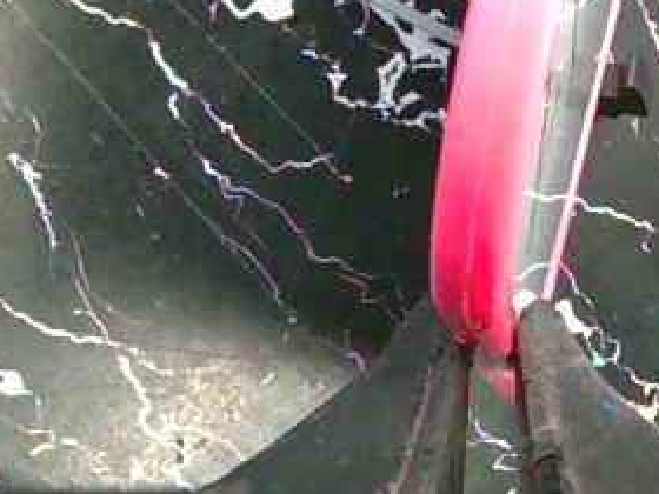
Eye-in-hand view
Prompt: Find the depth of point (363, 455). A rough figure will do. Write numbers in words.
Response: Nine centimetres.

Prompt: What distance is there between point (118, 391) and point (107, 292)? A rough figure will do. Write numbers in words.
Response: Three centimetres.

Prompt: Can you tell how far point (34, 358) is from the camera? A rough figure will do. Write numbers in words.
Response: Twenty-nine centimetres.

Prompt: Based on this photo, what's the distance between point (196, 57) and point (636, 132)? A rough figure will do. Write numbers in words.
Response: Seventeen centimetres.

